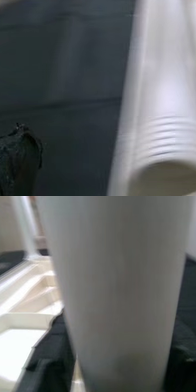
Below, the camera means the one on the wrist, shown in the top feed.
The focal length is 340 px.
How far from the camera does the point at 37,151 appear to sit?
103 millimetres

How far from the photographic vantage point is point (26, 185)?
90 millimetres

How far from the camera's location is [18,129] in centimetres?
9.7

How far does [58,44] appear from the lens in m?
0.410
